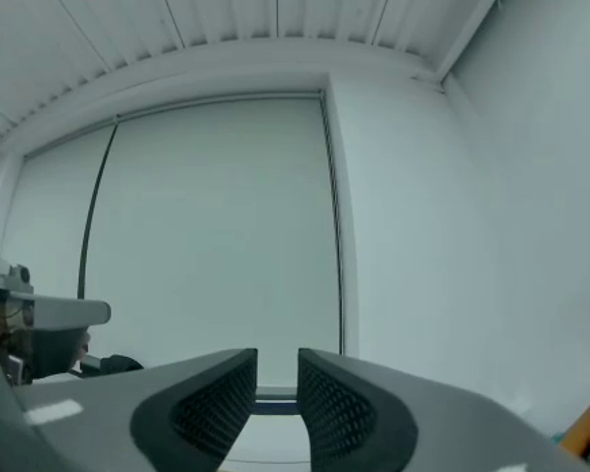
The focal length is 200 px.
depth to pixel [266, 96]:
139.3 centimetres
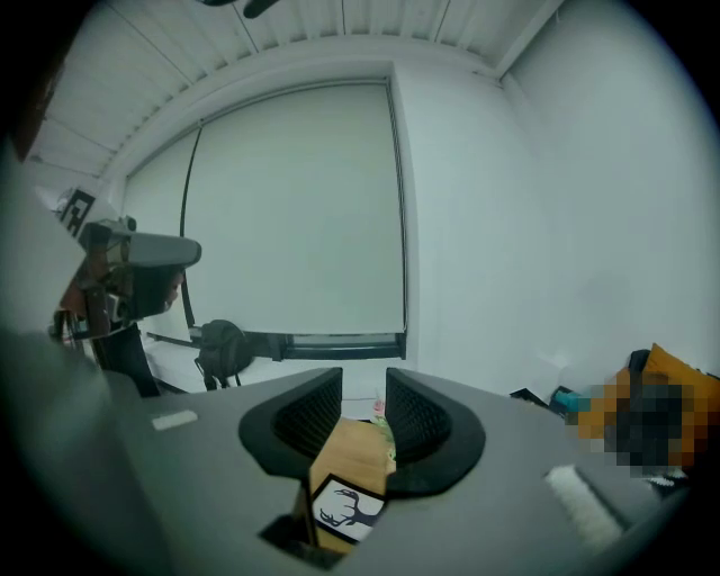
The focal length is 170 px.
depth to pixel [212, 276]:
100.8 centimetres
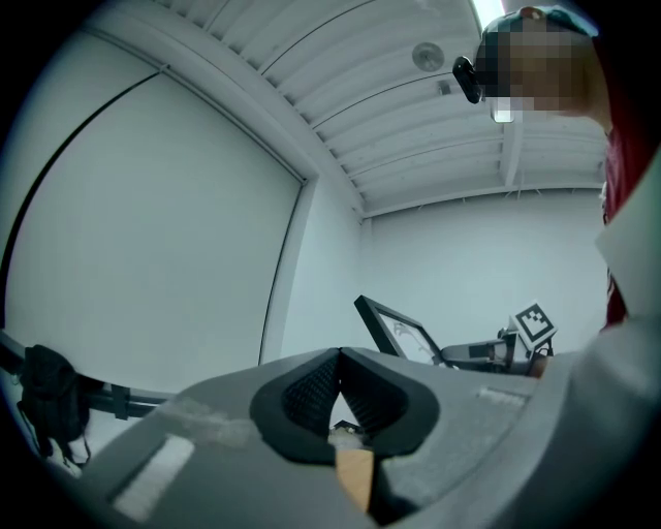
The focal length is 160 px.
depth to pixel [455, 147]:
111.6 centimetres
